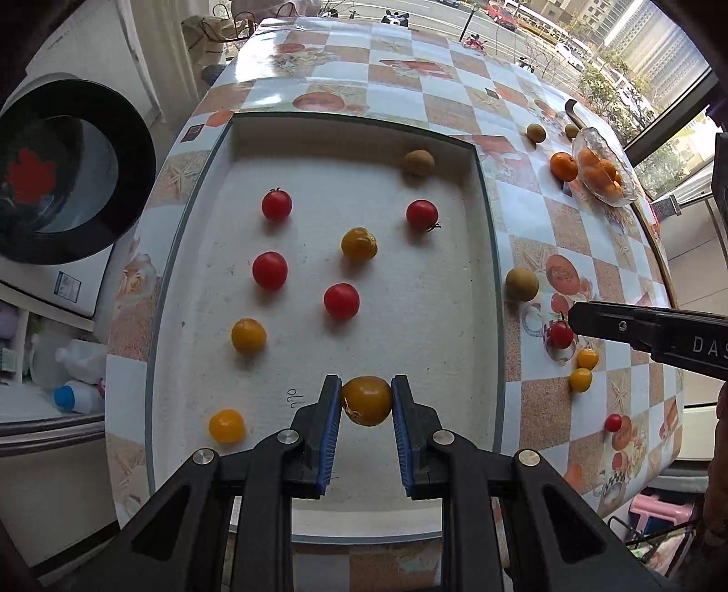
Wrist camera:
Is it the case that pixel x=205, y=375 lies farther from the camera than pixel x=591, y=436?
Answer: no
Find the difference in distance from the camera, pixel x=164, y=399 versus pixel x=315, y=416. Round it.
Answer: Roughly 5 cm farther from the camera.
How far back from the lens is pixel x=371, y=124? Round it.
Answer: Approximately 19 cm.
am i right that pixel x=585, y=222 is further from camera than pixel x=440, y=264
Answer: yes
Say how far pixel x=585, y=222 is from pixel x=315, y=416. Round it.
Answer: My estimate is 36 cm.
